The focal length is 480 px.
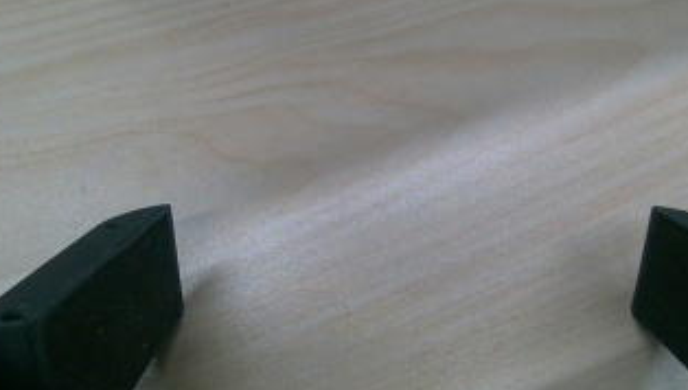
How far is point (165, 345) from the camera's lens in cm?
11.7

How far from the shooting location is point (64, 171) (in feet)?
0.456

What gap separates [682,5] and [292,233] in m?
0.161

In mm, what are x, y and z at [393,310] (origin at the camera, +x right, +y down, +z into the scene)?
(12, 29, 120)

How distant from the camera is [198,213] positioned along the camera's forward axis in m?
0.132

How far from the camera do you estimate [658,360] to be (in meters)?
0.112

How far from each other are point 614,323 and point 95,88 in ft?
0.540

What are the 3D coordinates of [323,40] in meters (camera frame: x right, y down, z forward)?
(-0.007, -0.052, 0.161)

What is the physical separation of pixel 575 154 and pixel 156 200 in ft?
0.401

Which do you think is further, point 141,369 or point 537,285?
point 537,285

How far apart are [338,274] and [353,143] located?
0.134ft

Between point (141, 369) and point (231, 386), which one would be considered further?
point (231, 386)

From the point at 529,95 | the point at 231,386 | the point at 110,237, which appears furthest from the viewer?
the point at 529,95

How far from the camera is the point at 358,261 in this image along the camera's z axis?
4.93 inches

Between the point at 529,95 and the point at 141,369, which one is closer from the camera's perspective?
the point at 141,369

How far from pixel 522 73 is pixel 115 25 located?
0.139m

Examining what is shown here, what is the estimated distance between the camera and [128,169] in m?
0.139

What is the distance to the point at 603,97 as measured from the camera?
14.8 cm

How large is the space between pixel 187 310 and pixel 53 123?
0.075 m

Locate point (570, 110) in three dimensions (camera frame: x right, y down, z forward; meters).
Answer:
(0.071, -0.027, 0.146)

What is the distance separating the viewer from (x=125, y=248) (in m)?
0.076

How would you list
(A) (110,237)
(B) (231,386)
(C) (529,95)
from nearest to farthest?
1. (A) (110,237)
2. (B) (231,386)
3. (C) (529,95)

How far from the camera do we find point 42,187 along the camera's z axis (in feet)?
0.449
